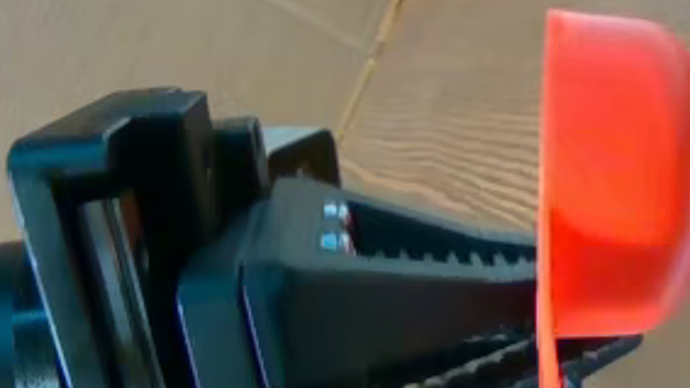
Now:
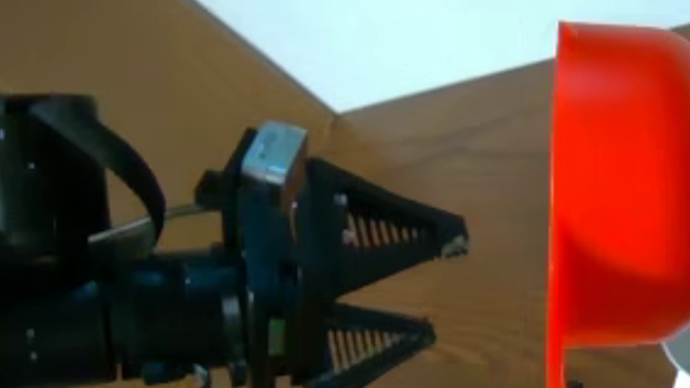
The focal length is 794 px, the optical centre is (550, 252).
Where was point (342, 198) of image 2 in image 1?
moved
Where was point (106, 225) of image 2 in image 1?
moved
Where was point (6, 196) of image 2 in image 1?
moved
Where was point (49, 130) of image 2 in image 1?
moved
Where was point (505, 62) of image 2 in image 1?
out of view
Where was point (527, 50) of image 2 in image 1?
out of view
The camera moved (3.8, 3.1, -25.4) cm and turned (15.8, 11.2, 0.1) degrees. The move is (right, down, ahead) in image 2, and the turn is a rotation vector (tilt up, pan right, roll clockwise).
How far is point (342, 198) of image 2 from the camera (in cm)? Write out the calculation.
Same point in image 1: it moved, so can't triangulate
Estimated depth ≈ 34.7 cm
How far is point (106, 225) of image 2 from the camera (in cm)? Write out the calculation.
Same point in image 1: it moved, so can't triangulate
Estimated depth ≈ 33.8 cm
